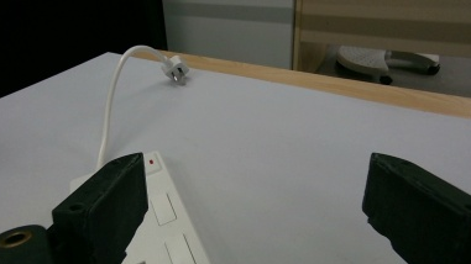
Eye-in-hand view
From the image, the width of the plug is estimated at 38 millimeters.
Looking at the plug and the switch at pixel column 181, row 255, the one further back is the plug.
